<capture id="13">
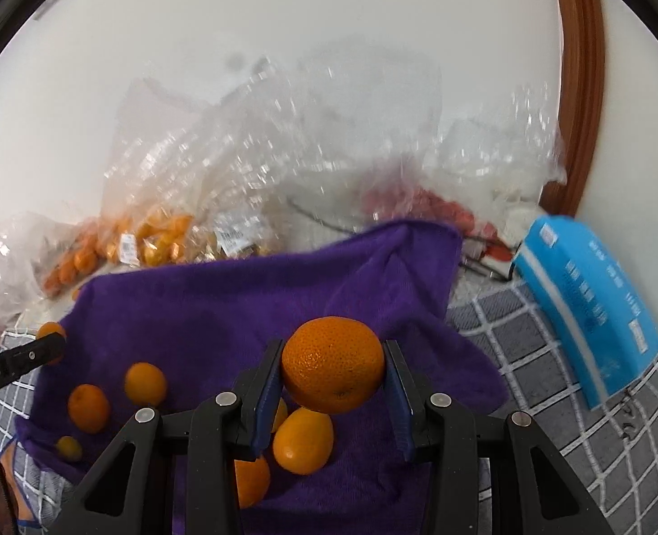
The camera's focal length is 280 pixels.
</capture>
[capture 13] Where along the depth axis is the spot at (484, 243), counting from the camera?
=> 0.244 m
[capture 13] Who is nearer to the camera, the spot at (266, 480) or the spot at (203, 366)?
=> the spot at (266, 480)
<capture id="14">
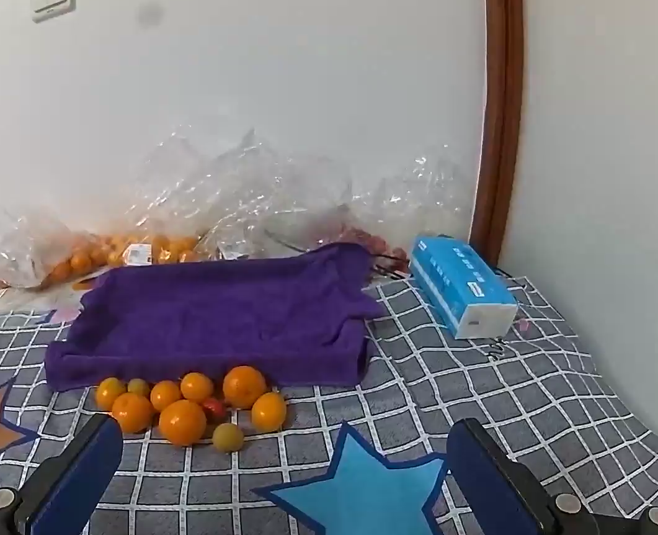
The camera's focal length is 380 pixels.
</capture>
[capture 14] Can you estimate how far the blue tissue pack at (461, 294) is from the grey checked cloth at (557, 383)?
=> 0.157 m
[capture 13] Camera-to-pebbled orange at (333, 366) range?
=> 0.091 m
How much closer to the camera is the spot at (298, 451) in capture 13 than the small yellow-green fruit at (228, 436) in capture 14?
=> 0.182 m
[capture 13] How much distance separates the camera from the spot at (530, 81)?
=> 0.253 m
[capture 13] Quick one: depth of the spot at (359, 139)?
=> 0.187 m
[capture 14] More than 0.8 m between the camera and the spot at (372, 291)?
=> no
